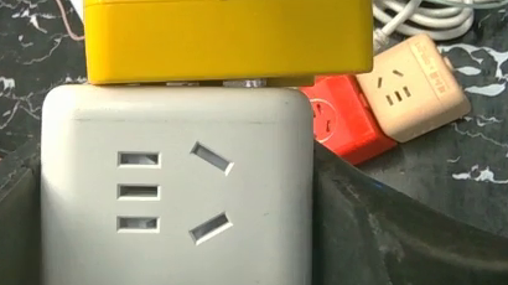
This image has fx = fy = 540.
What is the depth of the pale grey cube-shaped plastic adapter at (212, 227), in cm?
10.7
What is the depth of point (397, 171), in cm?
41.1
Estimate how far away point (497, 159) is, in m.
0.383
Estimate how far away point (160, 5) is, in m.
0.105
